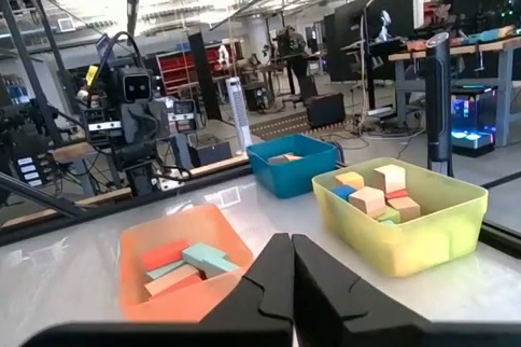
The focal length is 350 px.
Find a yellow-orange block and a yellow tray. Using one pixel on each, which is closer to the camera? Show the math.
Yellow-orange block: at (366, 198), depth ≈ 41.0 cm
Yellow tray: at (407, 247), depth ≈ 34.4 cm
Compare the depths: 34.4 < 41.0
Answer: yellow tray
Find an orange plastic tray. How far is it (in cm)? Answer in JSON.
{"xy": [199, 225], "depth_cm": 47.7}
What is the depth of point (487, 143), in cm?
293.1
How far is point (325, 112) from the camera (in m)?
4.152
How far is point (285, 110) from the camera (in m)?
4.237
